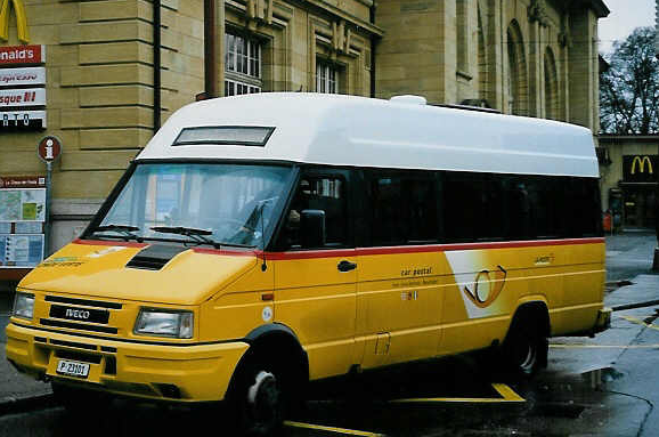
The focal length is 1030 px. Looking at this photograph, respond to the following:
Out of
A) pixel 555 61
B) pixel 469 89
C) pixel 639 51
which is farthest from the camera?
pixel 639 51

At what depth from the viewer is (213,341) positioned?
7374 millimetres

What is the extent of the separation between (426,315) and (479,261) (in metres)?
1.06

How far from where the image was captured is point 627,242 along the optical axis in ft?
150

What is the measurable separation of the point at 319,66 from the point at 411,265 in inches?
708

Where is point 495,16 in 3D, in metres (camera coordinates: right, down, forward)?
(6.49, -7.91, 40.50)

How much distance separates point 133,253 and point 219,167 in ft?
3.51

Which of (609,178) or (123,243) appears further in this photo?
(609,178)

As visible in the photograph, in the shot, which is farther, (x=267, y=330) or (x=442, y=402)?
(x=442, y=402)

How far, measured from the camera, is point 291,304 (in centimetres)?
808

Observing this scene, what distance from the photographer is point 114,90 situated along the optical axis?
1777 cm

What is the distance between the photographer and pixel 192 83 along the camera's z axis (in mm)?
19484

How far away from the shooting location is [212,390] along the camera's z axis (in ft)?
24.1

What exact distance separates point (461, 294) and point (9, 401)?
4.30 meters

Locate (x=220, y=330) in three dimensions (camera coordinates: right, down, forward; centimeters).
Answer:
(-79, 81, 744)

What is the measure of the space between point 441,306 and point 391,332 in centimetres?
83

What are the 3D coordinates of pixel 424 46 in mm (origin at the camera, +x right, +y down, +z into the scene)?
(2840, -5144, 30798)

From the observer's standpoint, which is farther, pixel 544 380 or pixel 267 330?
pixel 544 380

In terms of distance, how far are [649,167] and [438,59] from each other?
33980mm

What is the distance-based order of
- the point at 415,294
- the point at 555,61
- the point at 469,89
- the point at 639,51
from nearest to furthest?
the point at 415,294 → the point at 469,89 → the point at 555,61 → the point at 639,51

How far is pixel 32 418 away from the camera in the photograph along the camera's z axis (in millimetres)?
8742

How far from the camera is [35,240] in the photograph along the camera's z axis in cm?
1775

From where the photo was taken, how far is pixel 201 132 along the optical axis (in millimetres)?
8846
